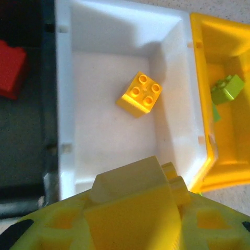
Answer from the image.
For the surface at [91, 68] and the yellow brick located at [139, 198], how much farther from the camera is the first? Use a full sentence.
The surface at [91, 68] sits deeper in the scene than the yellow brick located at [139, 198], by 171 millimetres.
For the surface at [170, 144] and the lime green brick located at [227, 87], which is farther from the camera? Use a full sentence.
Ranking the surface at [170, 144] and the lime green brick located at [227, 87] by depth, the farther comes out as the lime green brick located at [227, 87].
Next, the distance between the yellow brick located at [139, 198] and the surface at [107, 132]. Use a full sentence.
The distance separating the yellow brick located at [139, 198] and the surface at [107, 132] is roughly 167 millimetres.
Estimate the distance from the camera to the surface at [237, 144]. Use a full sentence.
The photo places the surface at [237, 144] at a depth of 272 millimetres.
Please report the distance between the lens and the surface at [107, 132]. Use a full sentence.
Seen from the camera, the surface at [107, 132] lies at a depth of 229 millimetres.
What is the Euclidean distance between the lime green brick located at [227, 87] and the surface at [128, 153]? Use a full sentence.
The straight-line distance between the lime green brick located at [227, 87] and the surface at [128, 153] is 149 millimetres.
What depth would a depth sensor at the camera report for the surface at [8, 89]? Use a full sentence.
Measured from the camera, the surface at [8, 89] is 179 millimetres away.
